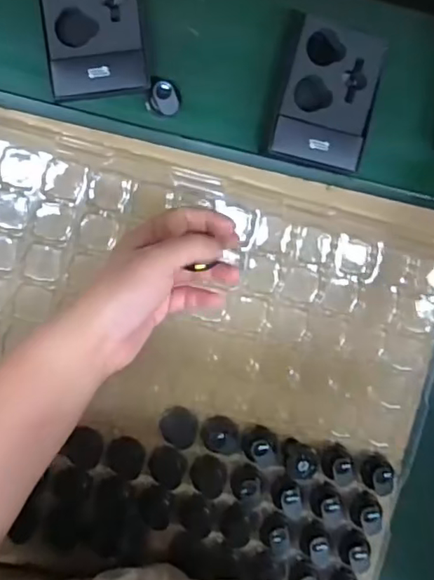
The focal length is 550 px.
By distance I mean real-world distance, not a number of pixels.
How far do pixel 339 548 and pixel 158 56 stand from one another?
47.3cm

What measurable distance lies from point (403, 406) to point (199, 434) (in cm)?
19.2

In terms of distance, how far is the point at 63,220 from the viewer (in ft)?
1.481

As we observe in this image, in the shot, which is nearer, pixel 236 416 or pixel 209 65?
pixel 209 65

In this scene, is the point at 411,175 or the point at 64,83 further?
the point at 411,175

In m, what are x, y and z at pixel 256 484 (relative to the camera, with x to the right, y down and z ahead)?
(0.032, 0.170, 0.548)

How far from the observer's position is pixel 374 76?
462mm

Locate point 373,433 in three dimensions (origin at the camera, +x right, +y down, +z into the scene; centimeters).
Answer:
(13.9, 12.5, 55.6)

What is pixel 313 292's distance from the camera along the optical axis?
1.671 feet

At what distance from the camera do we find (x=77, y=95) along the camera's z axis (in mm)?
419

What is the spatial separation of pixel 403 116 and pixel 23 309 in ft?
1.251

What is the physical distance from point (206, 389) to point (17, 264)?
0.658ft

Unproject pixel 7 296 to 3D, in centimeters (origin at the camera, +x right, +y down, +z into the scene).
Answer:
(-18.1, 0.5, 46.5)

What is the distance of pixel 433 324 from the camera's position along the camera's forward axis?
54.1 cm

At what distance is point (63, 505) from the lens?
507 millimetres

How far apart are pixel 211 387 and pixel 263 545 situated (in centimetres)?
14.8

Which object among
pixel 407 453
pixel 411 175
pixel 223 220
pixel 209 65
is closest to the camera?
pixel 223 220

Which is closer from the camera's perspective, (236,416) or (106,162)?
(106,162)

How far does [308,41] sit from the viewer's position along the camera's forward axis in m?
0.450

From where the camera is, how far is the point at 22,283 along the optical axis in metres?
0.461

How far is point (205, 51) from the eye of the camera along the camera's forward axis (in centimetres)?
46.4

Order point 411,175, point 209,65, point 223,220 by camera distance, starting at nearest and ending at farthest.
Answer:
1. point 223,220
2. point 209,65
3. point 411,175

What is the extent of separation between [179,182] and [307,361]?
7.78 inches
